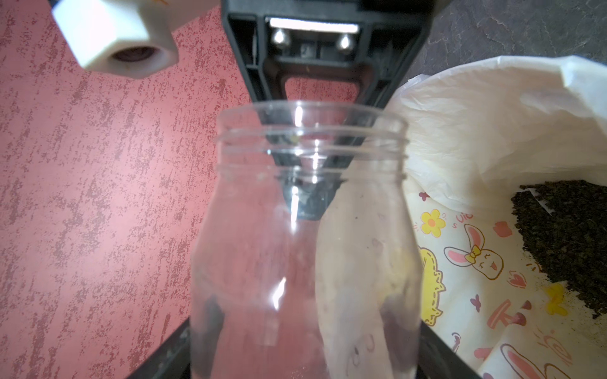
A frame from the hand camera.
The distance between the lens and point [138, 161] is 403 mm.
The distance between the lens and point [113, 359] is 354 mm.
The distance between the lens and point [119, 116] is 401 mm.
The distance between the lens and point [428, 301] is 244 mm.
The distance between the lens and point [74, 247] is 351 mm.
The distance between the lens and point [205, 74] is 479 mm.
